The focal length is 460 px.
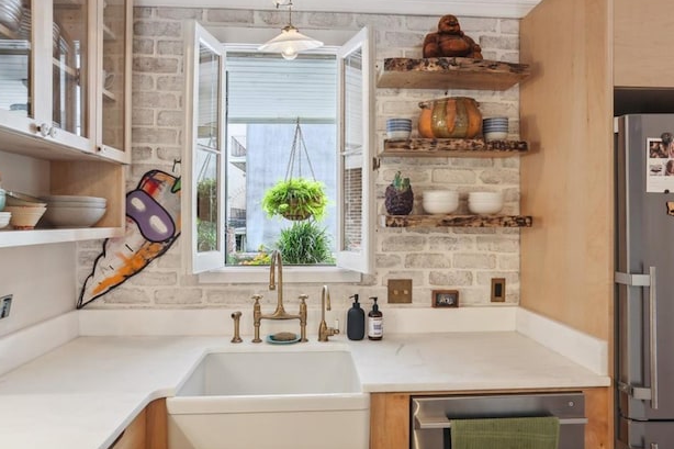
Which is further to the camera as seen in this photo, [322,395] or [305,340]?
[305,340]

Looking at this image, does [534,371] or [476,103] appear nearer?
[534,371]

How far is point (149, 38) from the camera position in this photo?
211 centimetres

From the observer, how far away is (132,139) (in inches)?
82.9

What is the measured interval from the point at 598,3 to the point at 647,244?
0.85 meters

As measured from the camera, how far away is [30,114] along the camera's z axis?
1.31 meters

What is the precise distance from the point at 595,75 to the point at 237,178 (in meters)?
2.63

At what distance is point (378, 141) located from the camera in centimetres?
217

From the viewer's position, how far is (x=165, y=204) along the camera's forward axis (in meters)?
2.11

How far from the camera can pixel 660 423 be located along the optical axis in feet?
4.89

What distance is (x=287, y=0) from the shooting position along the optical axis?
2.12m

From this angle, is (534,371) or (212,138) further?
(212,138)

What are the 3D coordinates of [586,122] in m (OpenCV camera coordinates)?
(0.91, -0.37, 1.64)

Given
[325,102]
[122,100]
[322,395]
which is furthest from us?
[325,102]

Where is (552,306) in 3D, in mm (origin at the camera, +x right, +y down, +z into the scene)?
(902, 344, 1894)

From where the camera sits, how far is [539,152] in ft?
6.57

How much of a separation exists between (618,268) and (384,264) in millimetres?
965

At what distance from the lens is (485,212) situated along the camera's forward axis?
2025mm

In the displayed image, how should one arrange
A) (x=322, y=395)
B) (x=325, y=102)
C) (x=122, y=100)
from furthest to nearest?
(x=325, y=102) > (x=122, y=100) > (x=322, y=395)

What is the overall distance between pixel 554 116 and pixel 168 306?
189 cm

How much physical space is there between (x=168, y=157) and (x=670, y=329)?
2082 mm

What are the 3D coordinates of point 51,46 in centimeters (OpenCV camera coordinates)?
(-88, -55, 141)

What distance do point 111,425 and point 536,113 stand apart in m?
1.99
